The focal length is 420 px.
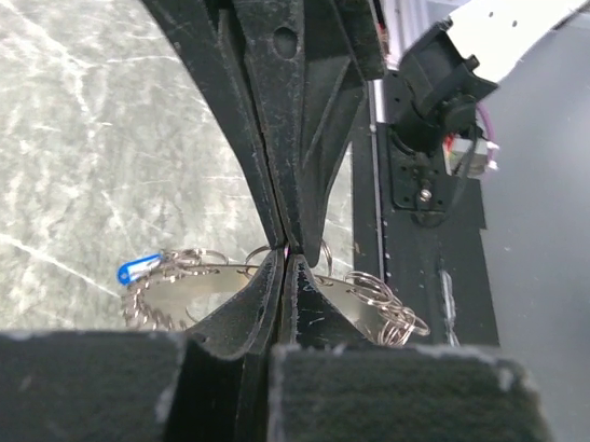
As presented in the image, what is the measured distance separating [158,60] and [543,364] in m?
0.552

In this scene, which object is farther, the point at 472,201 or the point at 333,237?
the point at 472,201

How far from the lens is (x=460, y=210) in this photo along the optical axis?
0.484 metres

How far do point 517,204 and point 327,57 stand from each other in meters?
0.433

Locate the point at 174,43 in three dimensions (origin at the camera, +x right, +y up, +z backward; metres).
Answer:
(-0.036, 0.052, -0.124)

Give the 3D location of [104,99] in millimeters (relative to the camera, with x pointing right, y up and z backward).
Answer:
(-218, 139, -483)

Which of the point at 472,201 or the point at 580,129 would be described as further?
the point at 580,129

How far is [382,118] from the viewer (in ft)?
1.721

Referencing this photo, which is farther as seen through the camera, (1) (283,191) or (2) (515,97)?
(2) (515,97)

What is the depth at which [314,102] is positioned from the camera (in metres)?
0.150

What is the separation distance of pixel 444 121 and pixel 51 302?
407mm

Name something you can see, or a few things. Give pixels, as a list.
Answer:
- blue tag (136, 270)

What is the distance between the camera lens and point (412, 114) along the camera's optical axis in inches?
18.14

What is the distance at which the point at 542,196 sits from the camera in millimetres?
508

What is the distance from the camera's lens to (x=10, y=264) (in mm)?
399

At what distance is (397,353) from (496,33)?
395mm

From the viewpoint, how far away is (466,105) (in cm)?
39.0

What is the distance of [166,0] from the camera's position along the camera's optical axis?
4.51 inches
